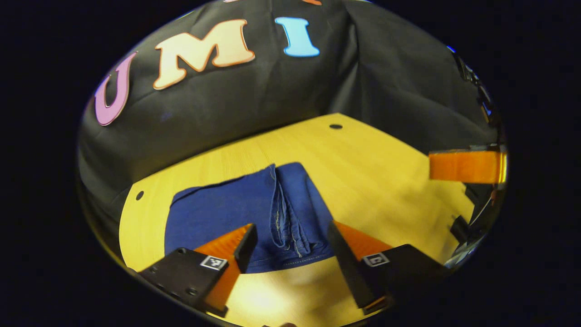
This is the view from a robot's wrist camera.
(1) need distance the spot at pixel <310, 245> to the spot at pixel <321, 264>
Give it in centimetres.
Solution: 4.4 cm
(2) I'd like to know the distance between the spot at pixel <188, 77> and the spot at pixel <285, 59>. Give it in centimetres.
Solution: 34.9 cm
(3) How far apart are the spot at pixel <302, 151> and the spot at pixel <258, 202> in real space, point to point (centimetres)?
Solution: 22.6 cm
